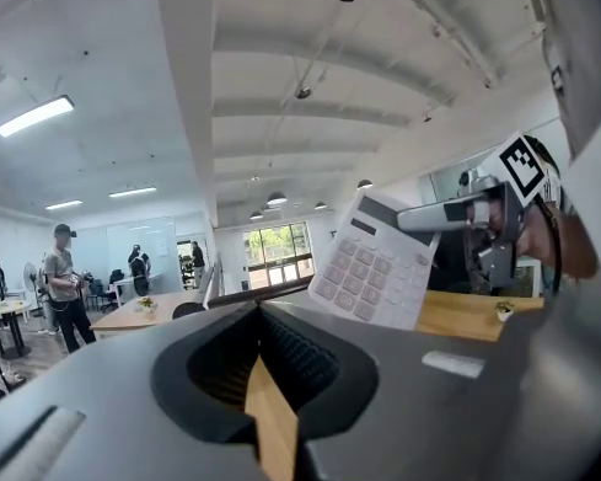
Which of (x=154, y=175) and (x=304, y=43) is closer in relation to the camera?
(x=304, y=43)

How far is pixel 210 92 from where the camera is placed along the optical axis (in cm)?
80.0

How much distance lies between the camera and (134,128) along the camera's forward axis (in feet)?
7.336

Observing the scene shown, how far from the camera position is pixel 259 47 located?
62.25 inches

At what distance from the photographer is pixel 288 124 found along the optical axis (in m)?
4.006

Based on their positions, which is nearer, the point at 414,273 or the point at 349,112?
the point at 414,273

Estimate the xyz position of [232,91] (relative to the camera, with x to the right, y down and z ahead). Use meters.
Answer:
(-1.092, -2.625, 2.487)

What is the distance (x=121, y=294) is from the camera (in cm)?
355.4

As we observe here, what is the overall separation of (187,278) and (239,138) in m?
4.164

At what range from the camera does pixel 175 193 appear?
446.8cm

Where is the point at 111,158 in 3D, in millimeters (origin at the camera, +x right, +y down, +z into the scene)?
(-4371, -1843, 2656)

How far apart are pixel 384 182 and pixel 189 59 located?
22.459ft

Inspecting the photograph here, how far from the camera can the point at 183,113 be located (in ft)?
2.893

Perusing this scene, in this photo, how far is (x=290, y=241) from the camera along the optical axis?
6.322 m

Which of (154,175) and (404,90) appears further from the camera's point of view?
(154,175)

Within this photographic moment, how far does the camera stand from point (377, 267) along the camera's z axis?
0.189m

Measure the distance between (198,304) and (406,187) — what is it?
6991 millimetres

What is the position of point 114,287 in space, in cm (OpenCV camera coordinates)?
(-444.5, 136.1, 317.2)

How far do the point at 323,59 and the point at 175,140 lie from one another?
3412 millimetres

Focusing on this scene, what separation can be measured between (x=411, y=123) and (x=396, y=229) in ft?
23.140

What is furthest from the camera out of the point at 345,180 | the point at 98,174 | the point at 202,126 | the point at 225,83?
the point at 345,180

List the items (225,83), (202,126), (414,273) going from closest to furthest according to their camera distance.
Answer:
(414,273), (202,126), (225,83)

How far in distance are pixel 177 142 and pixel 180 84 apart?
3.578m
